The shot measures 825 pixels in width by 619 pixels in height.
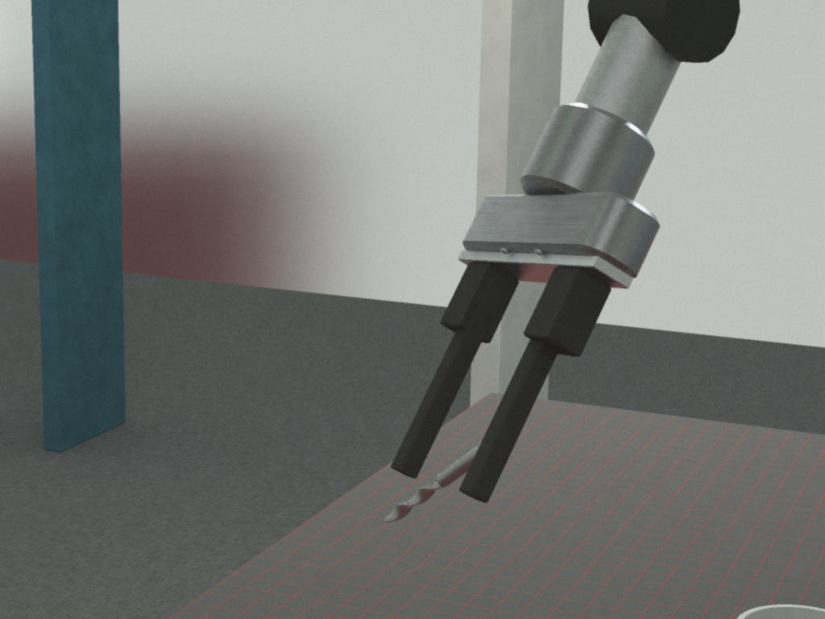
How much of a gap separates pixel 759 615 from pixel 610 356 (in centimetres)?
437.4

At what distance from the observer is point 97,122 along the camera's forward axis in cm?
403.1

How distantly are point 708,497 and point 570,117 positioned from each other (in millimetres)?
544

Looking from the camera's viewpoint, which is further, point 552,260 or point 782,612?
point 782,612

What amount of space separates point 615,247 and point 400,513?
6.78 inches

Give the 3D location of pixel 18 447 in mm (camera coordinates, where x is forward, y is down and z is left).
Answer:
(4067, 355, 1012)

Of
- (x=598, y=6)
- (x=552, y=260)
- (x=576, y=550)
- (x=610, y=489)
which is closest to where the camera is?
(x=552, y=260)

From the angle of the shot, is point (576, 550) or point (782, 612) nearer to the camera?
point (782, 612)

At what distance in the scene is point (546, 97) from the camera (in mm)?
2586

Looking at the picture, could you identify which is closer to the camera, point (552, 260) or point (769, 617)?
point (552, 260)

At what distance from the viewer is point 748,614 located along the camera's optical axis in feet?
2.663

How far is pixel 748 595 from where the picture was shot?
1.043 meters

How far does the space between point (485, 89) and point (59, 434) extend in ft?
6.556

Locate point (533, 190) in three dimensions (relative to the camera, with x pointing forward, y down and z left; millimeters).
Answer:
(786, -59, -60)

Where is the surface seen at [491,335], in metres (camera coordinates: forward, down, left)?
(0.809, 0.013, -0.041)

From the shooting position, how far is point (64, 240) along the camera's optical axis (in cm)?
395.2

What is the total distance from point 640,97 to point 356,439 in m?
3.462

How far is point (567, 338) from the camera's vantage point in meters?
0.727

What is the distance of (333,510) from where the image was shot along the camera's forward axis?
1.187 metres

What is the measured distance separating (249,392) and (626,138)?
12.906 ft

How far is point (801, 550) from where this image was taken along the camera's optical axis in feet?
3.697

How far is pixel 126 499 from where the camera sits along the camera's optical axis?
12.125 ft

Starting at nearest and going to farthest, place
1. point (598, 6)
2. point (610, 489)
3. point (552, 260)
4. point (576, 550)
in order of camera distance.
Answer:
point (552, 260) → point (598, 6) → point (576, 550) → point (610, 489)
